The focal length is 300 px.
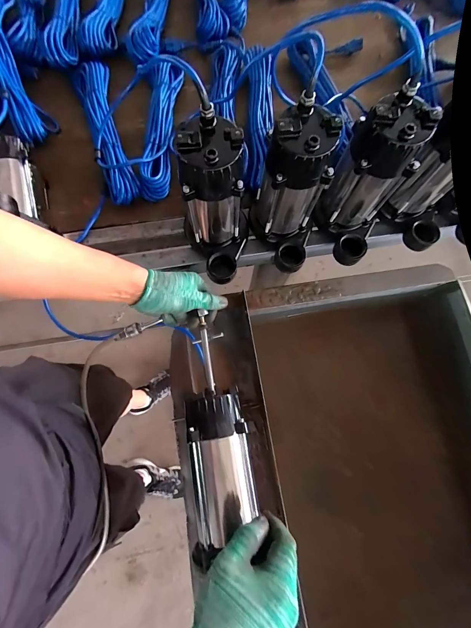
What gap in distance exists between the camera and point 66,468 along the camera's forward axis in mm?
356

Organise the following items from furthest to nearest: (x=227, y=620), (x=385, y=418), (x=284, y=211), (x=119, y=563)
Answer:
(x=119, y=563)
(x=385, y=418)
(x=284, y=211)
(x=227, y=620)

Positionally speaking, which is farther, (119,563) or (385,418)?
(119,563)

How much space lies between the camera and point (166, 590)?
1129 mm

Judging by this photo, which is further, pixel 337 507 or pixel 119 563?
pixel 119 563

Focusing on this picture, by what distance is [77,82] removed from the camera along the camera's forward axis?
637 mm

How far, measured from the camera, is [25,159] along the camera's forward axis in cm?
54.4

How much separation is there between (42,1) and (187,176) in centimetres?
73.2

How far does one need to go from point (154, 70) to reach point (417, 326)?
2.662ft

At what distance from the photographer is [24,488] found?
26.5 centimetres

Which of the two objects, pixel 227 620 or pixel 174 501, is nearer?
pixel 227 620

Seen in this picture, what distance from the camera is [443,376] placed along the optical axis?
63.2cm

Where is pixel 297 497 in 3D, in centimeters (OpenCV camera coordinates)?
(14.2, 42.0, 68.3)

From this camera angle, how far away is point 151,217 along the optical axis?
613mm

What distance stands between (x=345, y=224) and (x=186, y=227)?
30.9 centimetres

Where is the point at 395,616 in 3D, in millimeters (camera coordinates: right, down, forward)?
(289, 548, 545)

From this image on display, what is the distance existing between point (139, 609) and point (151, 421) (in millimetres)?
693

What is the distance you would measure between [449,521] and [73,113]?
1.16 meters

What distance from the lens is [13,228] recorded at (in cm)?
33.0

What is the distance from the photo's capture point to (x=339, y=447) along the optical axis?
0.70m

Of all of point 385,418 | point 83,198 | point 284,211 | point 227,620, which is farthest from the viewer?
point 385,418

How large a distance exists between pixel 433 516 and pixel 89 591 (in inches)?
48.96

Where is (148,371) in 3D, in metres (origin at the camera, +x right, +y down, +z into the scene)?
(-0.375, 0.245, 1.270)
